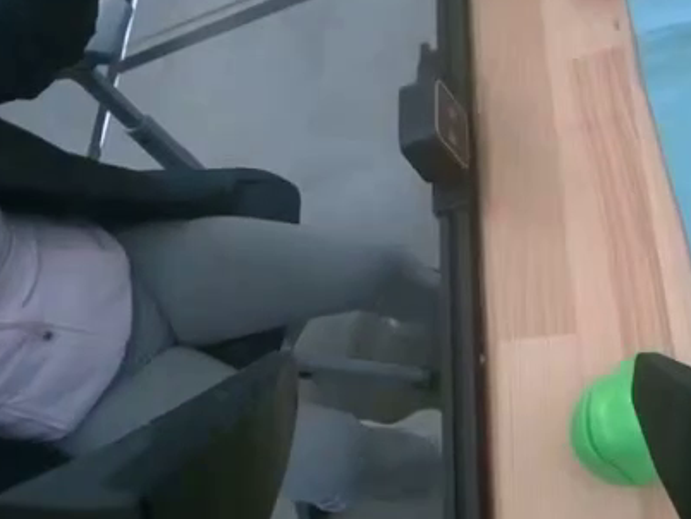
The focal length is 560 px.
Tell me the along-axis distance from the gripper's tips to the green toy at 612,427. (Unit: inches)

It's 4.0 in.

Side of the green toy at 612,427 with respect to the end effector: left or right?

Going by the photo, right.

